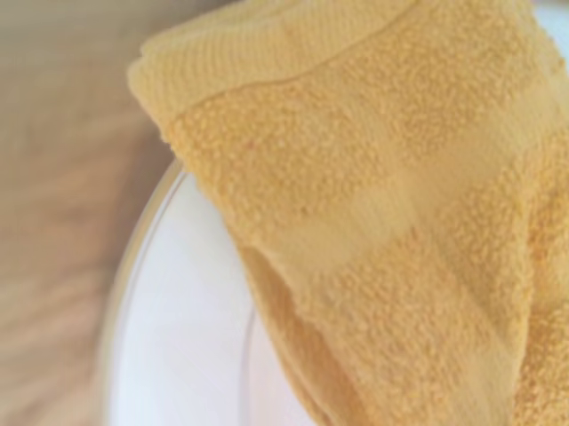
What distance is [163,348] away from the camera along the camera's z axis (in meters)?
0.150

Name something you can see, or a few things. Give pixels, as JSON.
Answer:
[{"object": "cloth", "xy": [382, 222]}]
